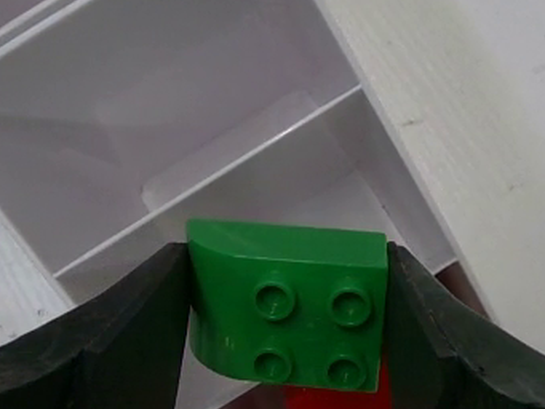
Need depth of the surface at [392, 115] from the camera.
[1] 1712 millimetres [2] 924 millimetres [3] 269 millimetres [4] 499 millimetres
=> [3]
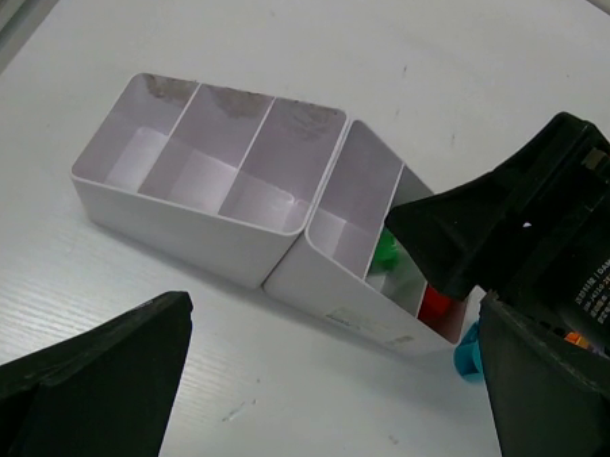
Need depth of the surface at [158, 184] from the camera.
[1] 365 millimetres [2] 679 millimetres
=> [1]
